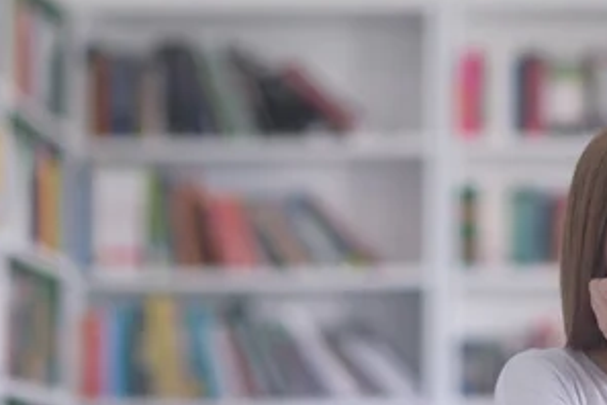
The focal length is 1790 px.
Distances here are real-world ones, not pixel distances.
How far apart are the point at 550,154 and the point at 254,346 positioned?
101cm

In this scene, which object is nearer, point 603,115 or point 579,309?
point 579,309

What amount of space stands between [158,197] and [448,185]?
0.85 meters

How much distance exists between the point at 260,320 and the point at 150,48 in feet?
2.94

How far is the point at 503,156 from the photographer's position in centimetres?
517

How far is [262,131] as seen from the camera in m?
5.20

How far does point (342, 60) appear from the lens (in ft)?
17.7

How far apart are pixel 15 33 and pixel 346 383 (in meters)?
1.33

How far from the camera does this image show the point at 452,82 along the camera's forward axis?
513cm

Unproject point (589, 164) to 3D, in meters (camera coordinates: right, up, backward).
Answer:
(0.27, 0.04, -1.67)

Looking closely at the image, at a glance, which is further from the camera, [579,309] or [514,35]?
[514,35]

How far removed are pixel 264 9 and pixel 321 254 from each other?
28.9 inches

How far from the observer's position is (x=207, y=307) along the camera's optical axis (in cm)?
534

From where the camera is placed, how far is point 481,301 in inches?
207

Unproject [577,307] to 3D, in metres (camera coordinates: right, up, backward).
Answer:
(0.26, -0.10, -1.70)

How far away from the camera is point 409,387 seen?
5.08 metres

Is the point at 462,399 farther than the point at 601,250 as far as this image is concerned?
Yes

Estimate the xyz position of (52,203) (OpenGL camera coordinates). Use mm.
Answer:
(-702, -3, -5040)

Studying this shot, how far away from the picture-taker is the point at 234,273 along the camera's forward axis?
5.14 meters

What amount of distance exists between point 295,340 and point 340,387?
18cm

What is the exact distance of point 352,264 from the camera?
5129 millimetres
